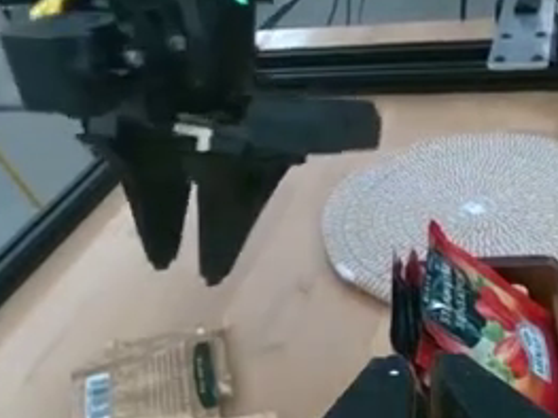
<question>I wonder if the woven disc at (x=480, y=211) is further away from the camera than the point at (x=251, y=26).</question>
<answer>yes</answer>
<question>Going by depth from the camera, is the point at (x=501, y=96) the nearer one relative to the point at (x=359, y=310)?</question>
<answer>no</answer>
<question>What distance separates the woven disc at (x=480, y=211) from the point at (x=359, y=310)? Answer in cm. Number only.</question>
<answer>11.0</answer>
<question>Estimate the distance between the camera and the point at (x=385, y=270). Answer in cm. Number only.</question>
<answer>40.2</answer>
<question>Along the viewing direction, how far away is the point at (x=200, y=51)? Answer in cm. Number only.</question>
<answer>30.0</answer>
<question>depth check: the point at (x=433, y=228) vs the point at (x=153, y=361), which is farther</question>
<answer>point at (x=153, y=361)</answer>
